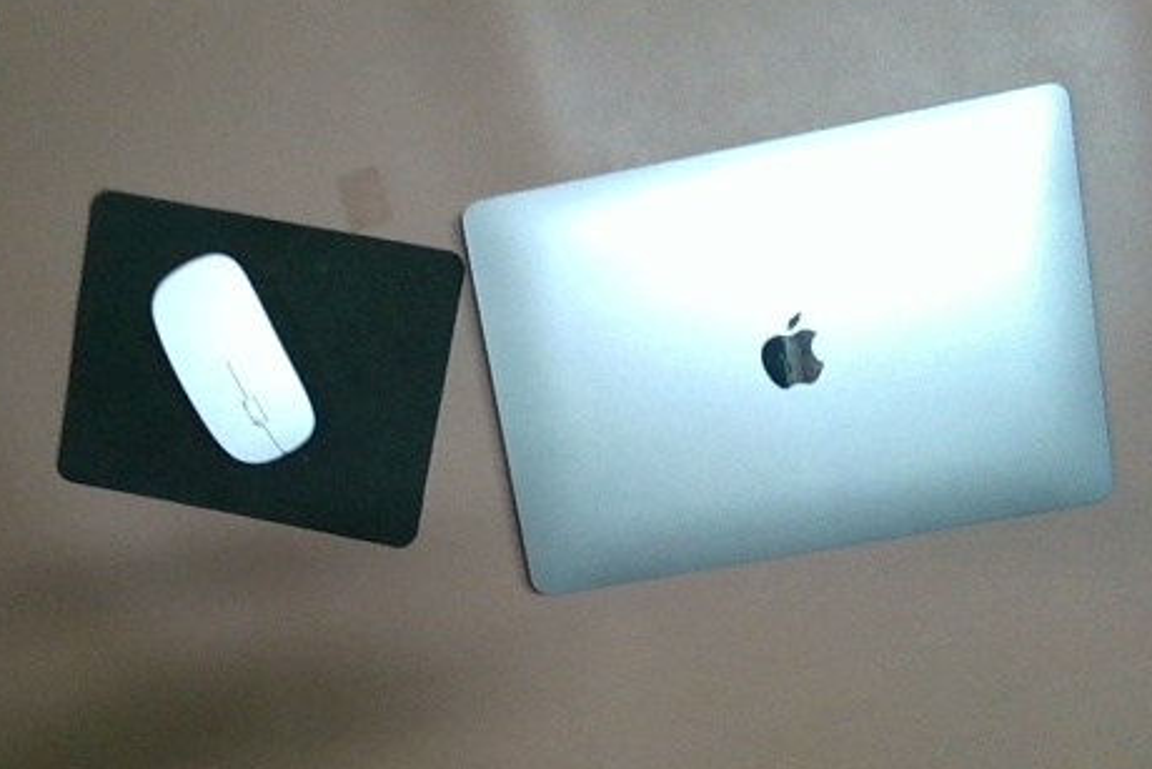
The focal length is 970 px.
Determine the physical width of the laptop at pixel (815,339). 20.9 cm.
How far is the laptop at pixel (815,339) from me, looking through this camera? 49.3 cm.
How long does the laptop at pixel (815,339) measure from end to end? 30.2 cm.
